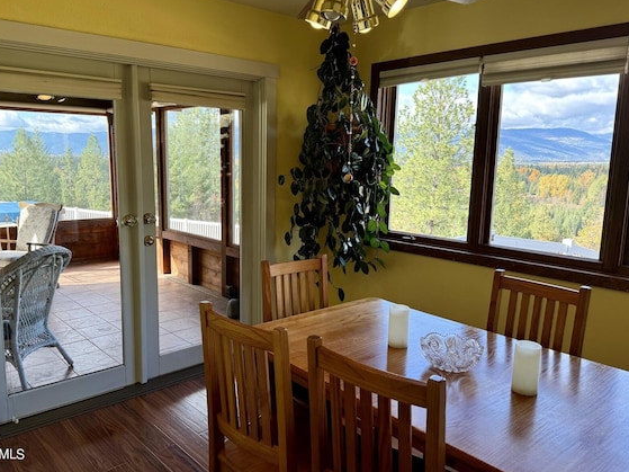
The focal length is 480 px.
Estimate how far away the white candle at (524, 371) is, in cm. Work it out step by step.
Endpoints: (529, 340), (524, 396)
Actual span: about 17.2 cm
Span in the image = sqrt((529 - 524)^2 + (396 - 340)^2) = 56 px
Depth = focal length * actual span / span in the image = 480 * 17.2 / 56 = 147.4 cm
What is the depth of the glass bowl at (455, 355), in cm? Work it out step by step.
Endpoints: (420, 348), (483, 352)
Actual span: about 21.8 cm
Span in the image = sqrt((483 - 420)^2 + (352 - 348)^2) = 63 px
Depth = focal length * actual span / span in the image = 480 * 21.8 / 63 = 166.1 cm
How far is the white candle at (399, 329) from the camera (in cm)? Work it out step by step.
Endpoints: (399, 304), (397, 348)
Actual span: about 17.0 cm
Span in the image = sqrt((399 - 397)^2 + (348 - 304)^2) = 44 px
Depth = focal length * actual span / span in the image = 480 * 17.0 / 44 = 185.5 cm
